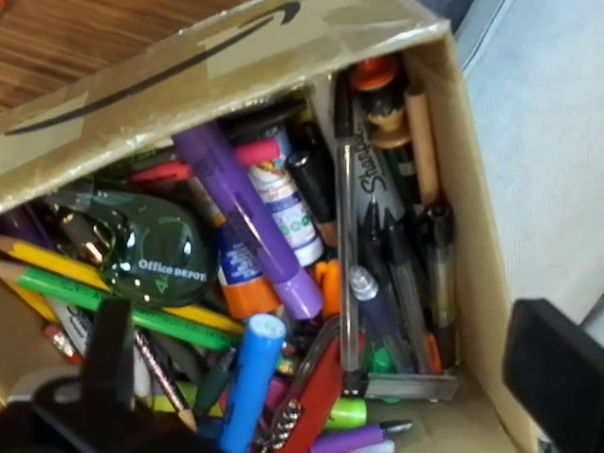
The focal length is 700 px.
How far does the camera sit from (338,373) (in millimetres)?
328

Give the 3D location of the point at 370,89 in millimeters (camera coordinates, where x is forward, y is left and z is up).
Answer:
(270, -24, 51)

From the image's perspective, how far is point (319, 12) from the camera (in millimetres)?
259

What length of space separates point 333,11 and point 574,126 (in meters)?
0.505

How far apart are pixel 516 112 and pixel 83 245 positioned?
52.2cm

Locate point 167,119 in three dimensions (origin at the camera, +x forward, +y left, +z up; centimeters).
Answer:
(22.3, 4.4, 3.5)

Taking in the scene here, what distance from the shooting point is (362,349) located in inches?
12.47

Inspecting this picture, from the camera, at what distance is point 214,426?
0.354 meters

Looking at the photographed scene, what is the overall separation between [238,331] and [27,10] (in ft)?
0.566

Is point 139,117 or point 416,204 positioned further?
point 416,204

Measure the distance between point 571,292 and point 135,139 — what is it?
692 millimetres

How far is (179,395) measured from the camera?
0.340m

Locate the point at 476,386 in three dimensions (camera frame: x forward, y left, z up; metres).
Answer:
(0.375, -0.088, -0.083)

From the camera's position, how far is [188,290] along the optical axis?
11.31 inches

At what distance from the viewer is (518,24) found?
683 millimetres

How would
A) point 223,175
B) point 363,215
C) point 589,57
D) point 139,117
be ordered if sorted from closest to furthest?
point 139,117 < point 223,175 < point 363,215 < point 589,57

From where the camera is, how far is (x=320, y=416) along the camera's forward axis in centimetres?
34.1

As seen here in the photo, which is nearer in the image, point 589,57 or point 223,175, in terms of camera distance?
point 223,175

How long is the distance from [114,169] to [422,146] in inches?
4.80

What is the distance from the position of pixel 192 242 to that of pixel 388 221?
81 millimetres

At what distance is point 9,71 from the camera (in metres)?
0.303

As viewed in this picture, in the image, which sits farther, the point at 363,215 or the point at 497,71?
the point at 497,71

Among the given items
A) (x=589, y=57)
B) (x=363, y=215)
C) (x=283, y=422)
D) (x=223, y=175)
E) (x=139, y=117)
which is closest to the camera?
(x=139, y=117)
